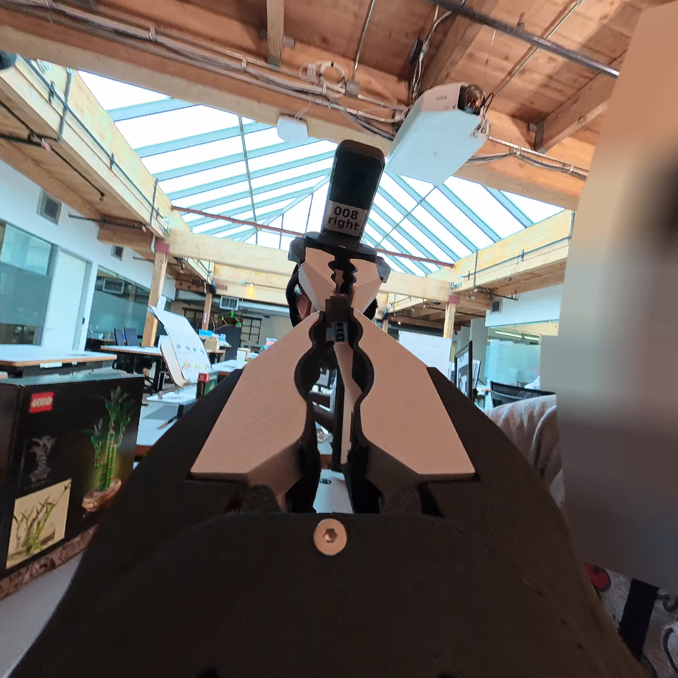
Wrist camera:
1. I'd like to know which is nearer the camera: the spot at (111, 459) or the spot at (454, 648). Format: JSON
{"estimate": "spot at (454, 648)"}
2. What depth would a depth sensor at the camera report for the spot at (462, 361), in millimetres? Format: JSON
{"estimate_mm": 1044}
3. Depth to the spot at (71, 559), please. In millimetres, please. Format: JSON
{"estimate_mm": 421}
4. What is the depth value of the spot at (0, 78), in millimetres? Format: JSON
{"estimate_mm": 2567}
